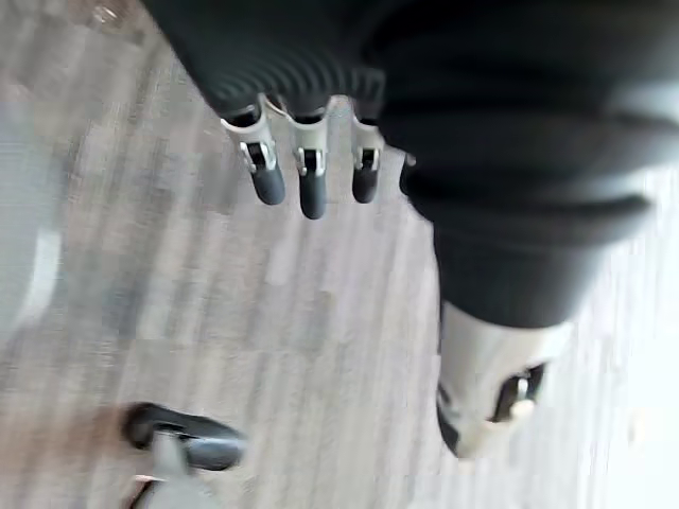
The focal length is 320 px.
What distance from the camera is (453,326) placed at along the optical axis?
7.1 cm

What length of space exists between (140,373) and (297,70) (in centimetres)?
60.2

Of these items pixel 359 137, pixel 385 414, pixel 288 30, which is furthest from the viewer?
pixel 385 414

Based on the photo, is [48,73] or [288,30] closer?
[288,30]

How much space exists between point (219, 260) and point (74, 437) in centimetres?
34.0

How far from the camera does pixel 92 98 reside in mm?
510

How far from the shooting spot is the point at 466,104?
0.052 metres

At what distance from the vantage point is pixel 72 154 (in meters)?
0.494

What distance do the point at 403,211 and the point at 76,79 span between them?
64.7 cm

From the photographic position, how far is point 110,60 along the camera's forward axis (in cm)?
52.4

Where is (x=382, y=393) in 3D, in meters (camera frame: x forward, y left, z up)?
(0.726, -0.078, -0.299)

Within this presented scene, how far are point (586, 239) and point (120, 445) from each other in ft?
2.214

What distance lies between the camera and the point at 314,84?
0.235 ft

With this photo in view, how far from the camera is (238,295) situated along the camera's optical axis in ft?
1.951

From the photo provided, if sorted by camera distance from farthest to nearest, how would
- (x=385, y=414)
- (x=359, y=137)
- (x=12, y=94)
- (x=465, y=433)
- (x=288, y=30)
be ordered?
(x=385, y=414)
(x=12, y=94)
(x=359, y=137)
(x=465, y=433)
(x=288, y=30)

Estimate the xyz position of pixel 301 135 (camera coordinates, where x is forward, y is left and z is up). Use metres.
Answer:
(0.150, 0.022, 0.060)

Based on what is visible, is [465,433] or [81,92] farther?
[81,92]

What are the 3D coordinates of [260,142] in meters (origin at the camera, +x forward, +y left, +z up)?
(0.142, 0.039, 0.053)

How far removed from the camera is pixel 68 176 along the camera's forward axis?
489mm

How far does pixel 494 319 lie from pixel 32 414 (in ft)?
2.177

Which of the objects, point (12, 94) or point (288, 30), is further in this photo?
point (12, 94)

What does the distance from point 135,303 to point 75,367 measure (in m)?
0.120

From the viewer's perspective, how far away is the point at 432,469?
781 millimetres
